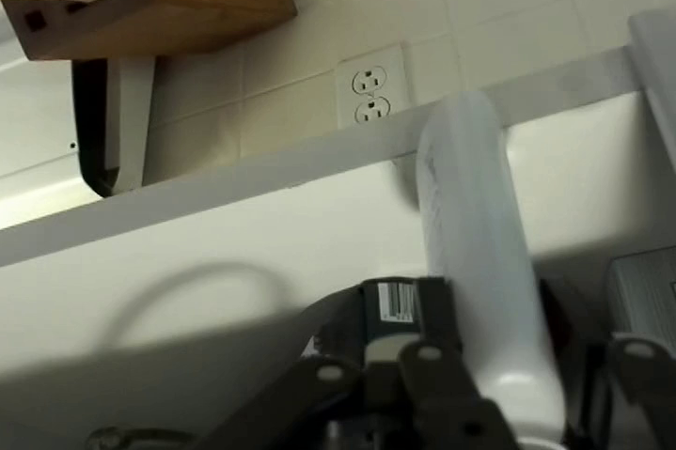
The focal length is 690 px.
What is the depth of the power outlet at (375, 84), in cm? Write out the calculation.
Physical size ≈ 6.9 cm
Edge pixels: (337, 94), (407, 77)
Size in pixels = √((407 - 337)² + (94 - 77)²) = 72 px
Depth = focal length × physical size / size in pixels = 690 × 6.9 / 72 = 66.1 cm
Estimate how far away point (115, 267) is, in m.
0.273
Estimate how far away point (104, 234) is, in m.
0.256
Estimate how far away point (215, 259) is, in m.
0.273
